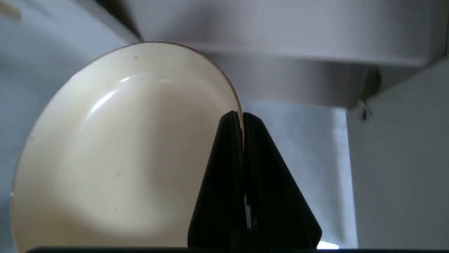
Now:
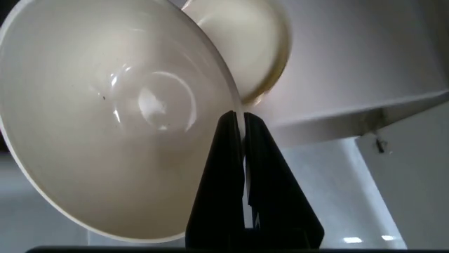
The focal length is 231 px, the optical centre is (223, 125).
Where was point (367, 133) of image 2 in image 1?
[357, 102]
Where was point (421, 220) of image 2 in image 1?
[373, 173]
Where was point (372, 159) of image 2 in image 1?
[354, 127]
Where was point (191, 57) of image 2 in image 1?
out of view
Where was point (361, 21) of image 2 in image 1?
out of view
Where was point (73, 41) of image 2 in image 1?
out of view
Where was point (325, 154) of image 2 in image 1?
[317, 124]
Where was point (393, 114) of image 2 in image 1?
[383, 85]
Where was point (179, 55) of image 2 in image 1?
out of view
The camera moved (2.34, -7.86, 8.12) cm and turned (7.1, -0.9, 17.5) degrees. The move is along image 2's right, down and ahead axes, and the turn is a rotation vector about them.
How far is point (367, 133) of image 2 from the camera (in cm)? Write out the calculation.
In image 1: (357, 102)
Lens distortion: small
Corrected for the turn = (357, 102) rotated by (-7.1, 0.9, -17.5) degrees = (351, 91)
Parallax in y = 91 - 133 = -42 px
Pixels from centre = 91 - 125 = -34 px
Depth = (focal length × move down - pixels from centre × move ahead) / parallax = (231 × (-7.86) - (-34) × 8.12) / (-42) = (-1815.66 - (-276.08)) / (-42) = -1539.58 / (-42) = 36.7 cm
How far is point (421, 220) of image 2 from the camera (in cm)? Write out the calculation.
In image 1: (373, 173)
Lens distortion: small
Corrected for the turn = (373, 173) rotated by (-7.1, 0.9, -17.5) degrees = (394, 154)
Parallax in y = 154 - 220 = -66 px
Pixels from centre = 154 - 125 = 29 px
Depth = (focal length × move down - pixels from centre × move ahead) / parallax = (231 × (-7.86) - 29 × 8.12) / (-66) = (-1815.66 - 235.48) / (-66) = -2051.14 / (-66) = 31.1 cm
